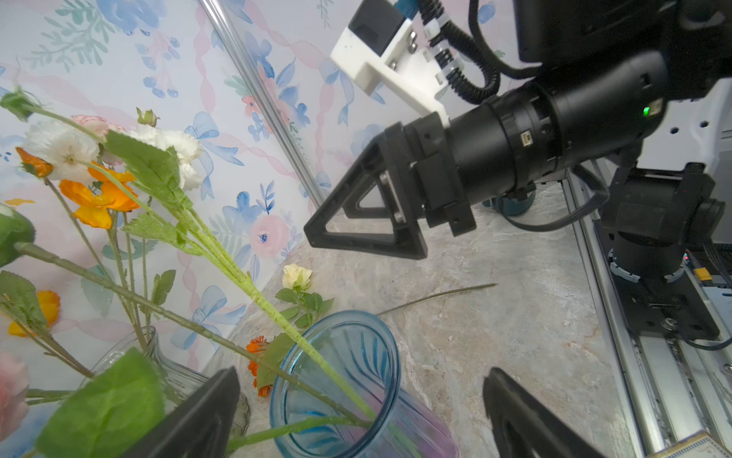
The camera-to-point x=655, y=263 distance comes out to 32.5 centimetres.
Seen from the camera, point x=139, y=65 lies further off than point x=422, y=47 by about 36.8 centimetres.
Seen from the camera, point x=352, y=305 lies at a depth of 52.6 centimetres.
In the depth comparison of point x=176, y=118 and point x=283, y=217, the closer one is point x=176, y=118.
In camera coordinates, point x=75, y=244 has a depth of 44.7 centimetres.
